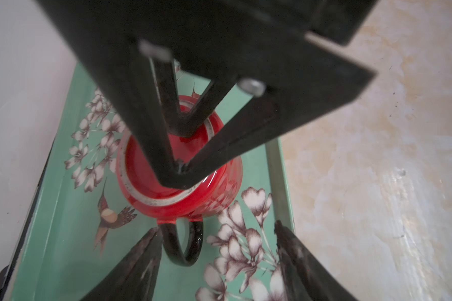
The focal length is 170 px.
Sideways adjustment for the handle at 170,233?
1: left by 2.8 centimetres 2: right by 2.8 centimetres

1: left by 2.8 centimetres

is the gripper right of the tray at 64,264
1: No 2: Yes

2: Yes

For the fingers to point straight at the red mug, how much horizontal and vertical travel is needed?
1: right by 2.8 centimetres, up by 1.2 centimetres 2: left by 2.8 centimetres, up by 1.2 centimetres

2: left by 2.8 centimetres, up by 1.2 centimetres

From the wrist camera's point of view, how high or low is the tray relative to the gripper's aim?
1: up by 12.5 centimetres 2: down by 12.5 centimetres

2: down by 12.5 centimetres

